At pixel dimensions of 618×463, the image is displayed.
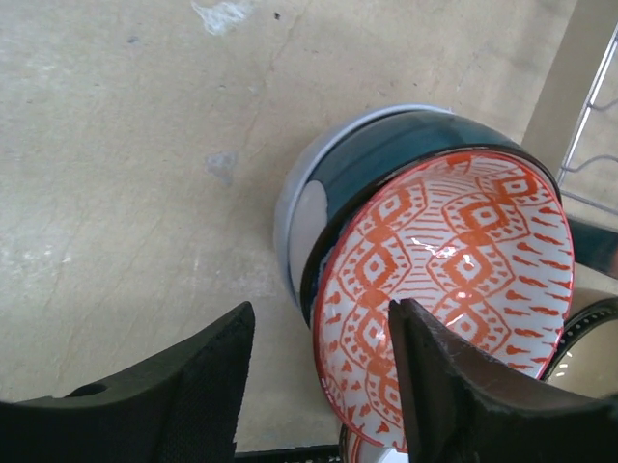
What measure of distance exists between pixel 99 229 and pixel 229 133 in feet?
0.254

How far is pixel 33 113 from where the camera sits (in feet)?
0.618

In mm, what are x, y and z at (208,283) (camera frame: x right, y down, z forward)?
(-55, 28, 234)

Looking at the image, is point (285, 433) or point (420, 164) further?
point (285, 433)

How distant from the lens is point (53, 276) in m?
0.210

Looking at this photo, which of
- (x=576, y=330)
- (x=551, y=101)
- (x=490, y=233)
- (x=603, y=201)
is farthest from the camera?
(x=603, y=201)

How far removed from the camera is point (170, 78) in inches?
7.86

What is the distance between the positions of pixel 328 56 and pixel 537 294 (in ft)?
0.513

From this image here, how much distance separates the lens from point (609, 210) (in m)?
0.320

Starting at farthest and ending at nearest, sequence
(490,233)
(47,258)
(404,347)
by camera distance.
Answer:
(47,258) > (490,233) > (404,347)

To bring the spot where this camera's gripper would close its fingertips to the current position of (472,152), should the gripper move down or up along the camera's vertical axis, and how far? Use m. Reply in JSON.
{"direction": "up", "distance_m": 0.053}

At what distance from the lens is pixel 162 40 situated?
0.194 m

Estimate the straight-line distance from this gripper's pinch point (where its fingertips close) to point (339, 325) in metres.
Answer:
0.031

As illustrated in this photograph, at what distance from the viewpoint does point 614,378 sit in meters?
0.276

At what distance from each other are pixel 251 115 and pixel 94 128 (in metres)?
0.071

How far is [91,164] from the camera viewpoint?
20.1cm

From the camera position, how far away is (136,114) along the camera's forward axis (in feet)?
0.656

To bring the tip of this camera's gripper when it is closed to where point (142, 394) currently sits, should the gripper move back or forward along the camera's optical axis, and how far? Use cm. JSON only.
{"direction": "back", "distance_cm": 7.5}

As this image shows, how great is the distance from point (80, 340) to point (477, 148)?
21.1cm

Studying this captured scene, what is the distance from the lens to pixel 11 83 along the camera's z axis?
18.3 cm

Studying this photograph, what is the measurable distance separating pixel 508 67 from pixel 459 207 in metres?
0.133

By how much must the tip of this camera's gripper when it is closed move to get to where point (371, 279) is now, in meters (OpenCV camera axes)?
(0.021, -0.005, 0.039)

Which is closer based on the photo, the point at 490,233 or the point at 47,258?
the point at 490,233

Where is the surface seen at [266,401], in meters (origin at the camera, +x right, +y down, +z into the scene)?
(-0.027, 0.109, 0.269)

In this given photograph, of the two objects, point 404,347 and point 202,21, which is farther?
point 202,21

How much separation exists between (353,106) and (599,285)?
0.929 feet

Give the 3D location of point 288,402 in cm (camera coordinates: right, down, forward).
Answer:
(-1.3, 11.3, 27.5)
